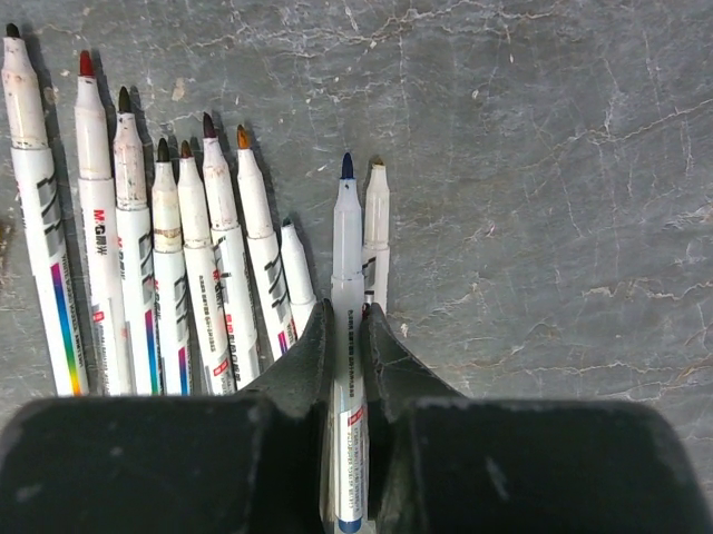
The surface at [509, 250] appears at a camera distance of 17 centimeters.
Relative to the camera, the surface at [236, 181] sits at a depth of 15 centimeters.
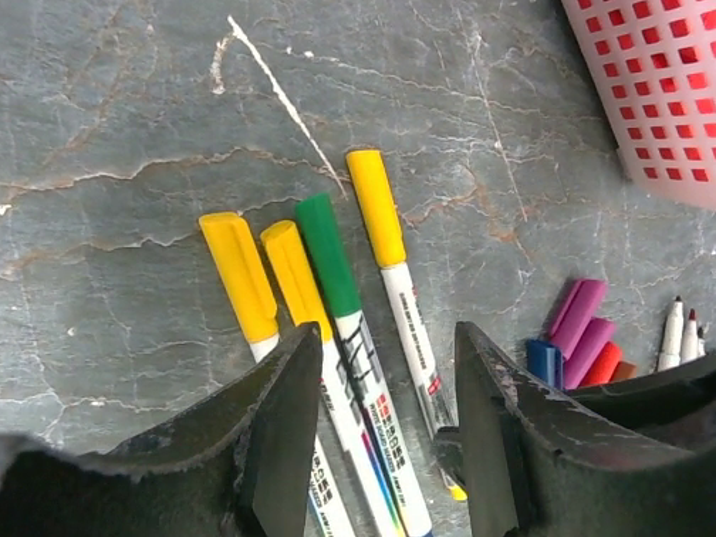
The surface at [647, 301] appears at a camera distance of 28 centimeters.
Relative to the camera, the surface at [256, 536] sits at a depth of 8 centimeters.
